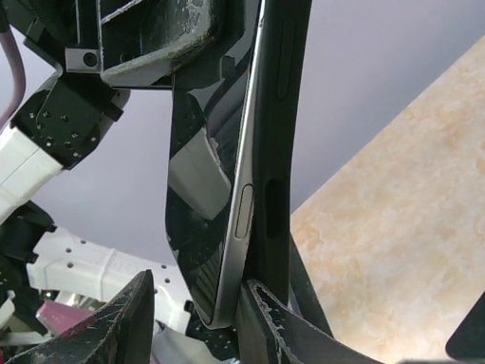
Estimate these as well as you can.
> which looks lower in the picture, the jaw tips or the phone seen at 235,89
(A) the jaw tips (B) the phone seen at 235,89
(A)
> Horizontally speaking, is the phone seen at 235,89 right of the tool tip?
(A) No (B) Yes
(B)
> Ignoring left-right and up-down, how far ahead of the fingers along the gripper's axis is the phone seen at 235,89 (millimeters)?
15 mm
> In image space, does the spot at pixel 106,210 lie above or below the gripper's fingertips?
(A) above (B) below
(A)
